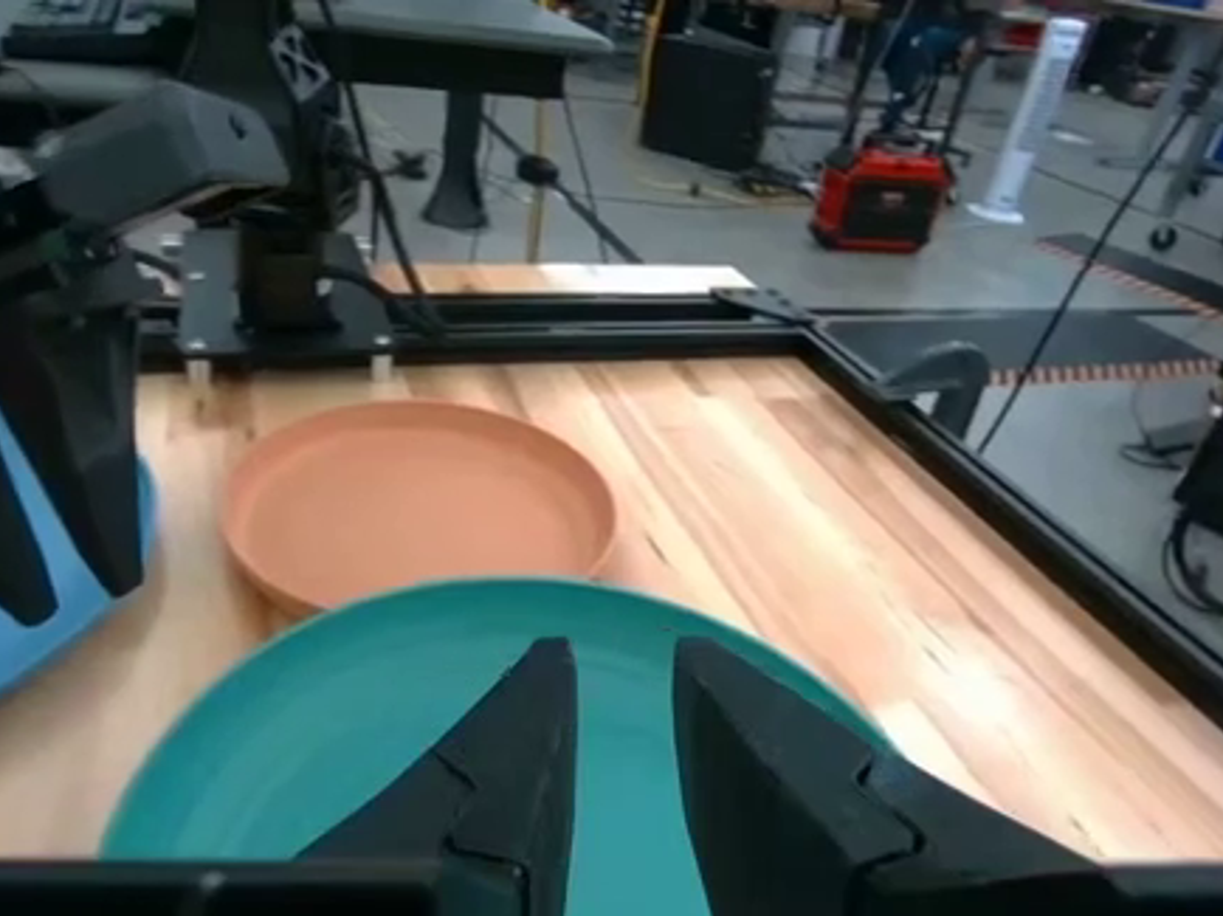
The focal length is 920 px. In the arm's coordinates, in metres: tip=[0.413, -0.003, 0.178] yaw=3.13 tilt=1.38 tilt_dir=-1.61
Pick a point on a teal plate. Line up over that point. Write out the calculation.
Teal plate: pixel (314, 722)
Spot straight below the gripper: below the image
Gap right in the image ≈ -0.074 m
Gap up in the image ≈ 0.148 m
Image right, in the arm's axes = (cos(yaw), sin(yaw)) = (cos(3.13), sin(3.13)) = (-1.000, 0.012)
Image up, in the arm's axes = (-sin(yaw), cos(yaw)) = (-0.012, -1.000)
Move = gap right × image right + gap up × image up = -0.074 × (-1.000, 0.012) + 0.148 × (-0.012, -1.000) = (0.072, -0.149) m
Goal = tip + move = (0.413, -0.003) + (0.072, -0.149) = (0.485, -0.152) m
Length of the move = √(0.072² + (-0.149)²) = 0.165 m
Lined up to begin with (within 0.02 m)? 0.165 ≥ 0.02, so no
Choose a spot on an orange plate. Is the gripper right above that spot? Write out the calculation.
Orange plate: pixel (395, 494)
Spot straight below the gripper: below the image
Gap right in the image ≈ -0.069 m
Gap up in the image ≈ 0.317 m
Image right, in the arm's axes = (cos(yaw), sin(yaw)) = (cos(3.13), sin(3.13)) = (-1.000, 0.012)
Image up, in the arm's axes = (-sin(yaw), cos(yaw)) = (-0.012, -1.000)
Move = gap right × image right + gap up × image up = -0.069 × (-1.000, 0.012) + 0.317 × (-0.012, -1.000) = (0.065, -0.318) m
Goal = tip + move = (0.413, -0.003) + (0.065, -0.318) = (0.478, -0.321) m
Length of the move = √(0.065² + (-0.318)²) = 0.325 m
Lined up (within 0.02 m)? 0.325 ≥ 0.02, so no
